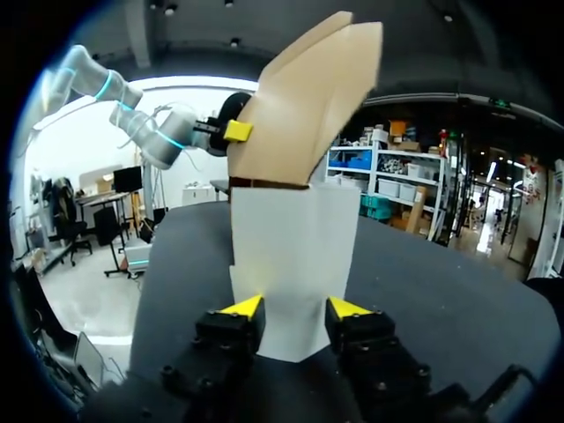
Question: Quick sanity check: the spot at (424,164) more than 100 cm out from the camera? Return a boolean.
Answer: true

